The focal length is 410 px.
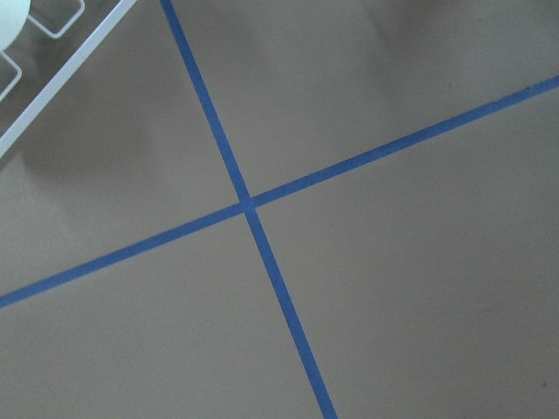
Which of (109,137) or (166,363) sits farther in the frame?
(109,137)

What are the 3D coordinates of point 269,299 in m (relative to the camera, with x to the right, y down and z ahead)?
(-0.009, 0.072, 0.334)

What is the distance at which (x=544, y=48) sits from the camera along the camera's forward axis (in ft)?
1.181

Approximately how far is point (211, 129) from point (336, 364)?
0.739 feet

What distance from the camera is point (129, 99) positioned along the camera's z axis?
1.219ft

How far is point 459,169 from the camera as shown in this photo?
1.132ft

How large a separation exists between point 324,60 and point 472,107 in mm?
137

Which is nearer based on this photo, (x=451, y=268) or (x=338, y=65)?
(x=451, y=268)

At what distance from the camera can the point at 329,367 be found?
32.4 cm

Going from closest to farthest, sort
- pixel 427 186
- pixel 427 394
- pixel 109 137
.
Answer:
pixel 427 394 < pixel 427 186 < pixel 109 137

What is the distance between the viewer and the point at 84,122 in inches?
14.56

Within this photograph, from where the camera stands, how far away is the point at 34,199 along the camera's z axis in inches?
14.16

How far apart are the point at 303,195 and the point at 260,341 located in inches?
4.98

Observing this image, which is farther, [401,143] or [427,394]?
[401,143]

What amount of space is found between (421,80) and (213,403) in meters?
0.325

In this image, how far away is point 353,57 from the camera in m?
0.368

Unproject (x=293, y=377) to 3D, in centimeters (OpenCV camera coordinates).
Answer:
(1.0, 13.2, 32.3)

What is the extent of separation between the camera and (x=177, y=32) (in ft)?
1.251

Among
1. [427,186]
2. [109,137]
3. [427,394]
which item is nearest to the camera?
[427,394]

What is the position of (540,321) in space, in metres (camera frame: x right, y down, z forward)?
(0.206, 0.087, 0.320)

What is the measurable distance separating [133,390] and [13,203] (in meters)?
0.195

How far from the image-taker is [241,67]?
372 mm

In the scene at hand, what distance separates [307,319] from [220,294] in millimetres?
75
